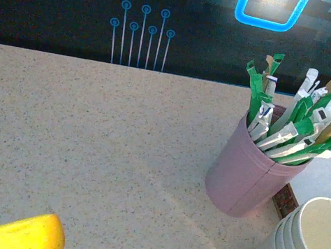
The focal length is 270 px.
Q: lateral offset of the pink cup located at (246, 173) from the end effector's fingertips. [millimetres] 63 millimetres to the right to line up with the pink cup located at (246, 173).
What advance is still needed to bring the fingertips level with the pink cup located at (246, 173), in millimetres? About 221 millimetres along the axis.
